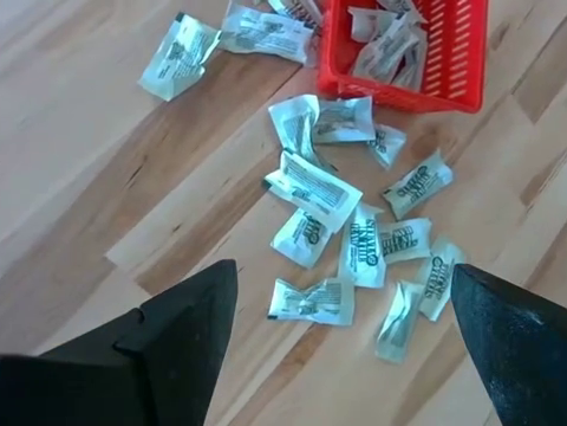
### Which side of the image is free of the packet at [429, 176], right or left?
Left

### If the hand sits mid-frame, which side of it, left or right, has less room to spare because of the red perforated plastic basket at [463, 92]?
Right

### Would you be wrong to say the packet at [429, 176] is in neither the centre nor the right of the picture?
Yes

